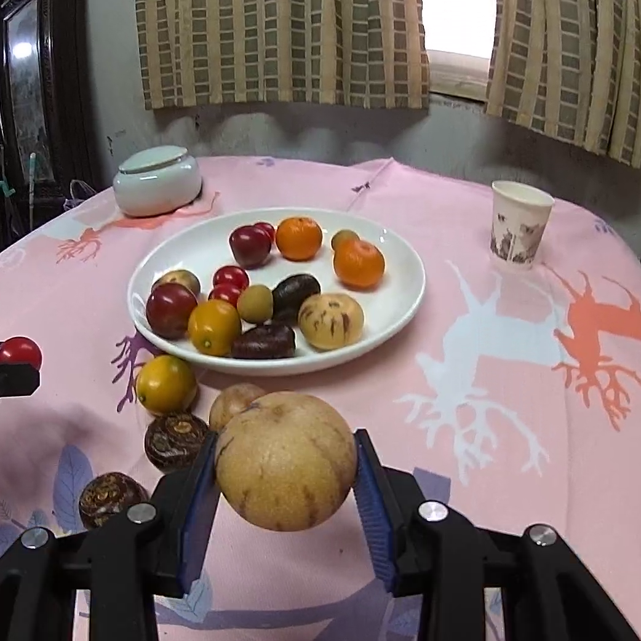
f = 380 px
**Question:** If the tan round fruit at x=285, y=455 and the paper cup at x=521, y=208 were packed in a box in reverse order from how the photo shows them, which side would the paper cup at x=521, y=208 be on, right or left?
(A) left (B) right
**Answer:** (A)

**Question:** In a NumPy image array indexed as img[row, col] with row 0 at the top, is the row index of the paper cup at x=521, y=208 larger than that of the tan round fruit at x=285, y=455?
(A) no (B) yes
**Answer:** (A)

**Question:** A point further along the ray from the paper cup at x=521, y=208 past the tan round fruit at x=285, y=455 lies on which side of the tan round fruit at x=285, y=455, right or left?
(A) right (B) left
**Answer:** (B)

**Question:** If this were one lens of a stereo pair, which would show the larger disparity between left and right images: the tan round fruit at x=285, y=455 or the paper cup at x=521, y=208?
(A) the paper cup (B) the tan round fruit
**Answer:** (B)

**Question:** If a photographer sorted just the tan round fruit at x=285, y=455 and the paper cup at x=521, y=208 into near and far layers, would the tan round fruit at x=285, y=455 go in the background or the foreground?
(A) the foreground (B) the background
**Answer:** (A)

